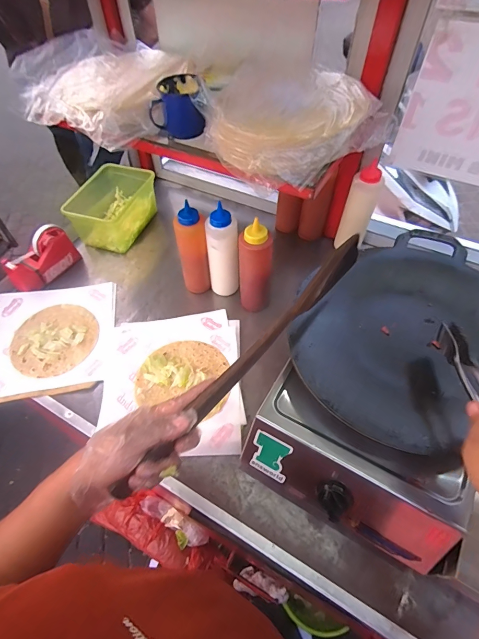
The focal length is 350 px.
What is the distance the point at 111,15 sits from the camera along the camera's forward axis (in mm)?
790

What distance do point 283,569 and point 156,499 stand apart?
0.579 m

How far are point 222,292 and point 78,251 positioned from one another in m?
0.391

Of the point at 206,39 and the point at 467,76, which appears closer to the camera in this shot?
the point at 467,76

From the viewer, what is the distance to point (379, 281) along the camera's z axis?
1.897ft

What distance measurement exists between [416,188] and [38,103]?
1.186m

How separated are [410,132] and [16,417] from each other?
76.91 inches

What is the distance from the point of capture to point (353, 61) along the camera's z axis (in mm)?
634

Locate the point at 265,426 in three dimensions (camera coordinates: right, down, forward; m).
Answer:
(0.036, 0.153, 0.481)

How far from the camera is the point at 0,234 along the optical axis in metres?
2.357

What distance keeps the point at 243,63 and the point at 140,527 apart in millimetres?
1088

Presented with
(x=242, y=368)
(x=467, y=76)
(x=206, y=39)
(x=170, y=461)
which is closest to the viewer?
(x=170, y=461)

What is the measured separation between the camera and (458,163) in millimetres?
663

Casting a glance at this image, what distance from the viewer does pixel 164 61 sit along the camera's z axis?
0.746 metres

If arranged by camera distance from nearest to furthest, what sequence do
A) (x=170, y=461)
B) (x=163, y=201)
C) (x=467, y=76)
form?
(x=170, y=461), (x=467, y=76), (x=163, y=201)

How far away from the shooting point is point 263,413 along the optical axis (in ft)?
1.602

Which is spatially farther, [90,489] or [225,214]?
[225,214]

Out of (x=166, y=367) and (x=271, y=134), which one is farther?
(x=166, y=367)

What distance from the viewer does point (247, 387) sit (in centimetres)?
63.3

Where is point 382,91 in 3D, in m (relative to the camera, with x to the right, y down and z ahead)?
(0.245, -0.392, 0.646)

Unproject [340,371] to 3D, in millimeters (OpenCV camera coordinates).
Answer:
(136, 72, 477)

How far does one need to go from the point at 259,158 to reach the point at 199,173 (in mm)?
627

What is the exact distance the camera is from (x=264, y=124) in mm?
500
